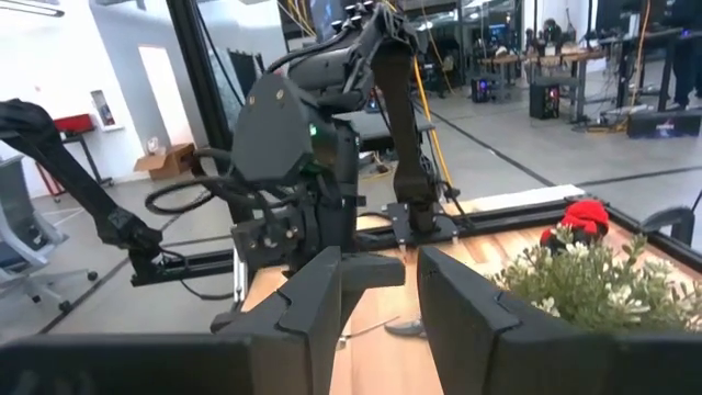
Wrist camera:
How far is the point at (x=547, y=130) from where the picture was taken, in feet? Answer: The point at (x=547, y=130) sits about 14.7 ft away.
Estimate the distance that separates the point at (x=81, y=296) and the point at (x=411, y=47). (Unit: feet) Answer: Around 9.8 ft.
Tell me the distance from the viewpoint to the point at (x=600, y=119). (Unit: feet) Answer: 13.8 ft.
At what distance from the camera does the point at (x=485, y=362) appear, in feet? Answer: 0.2 ft or so.
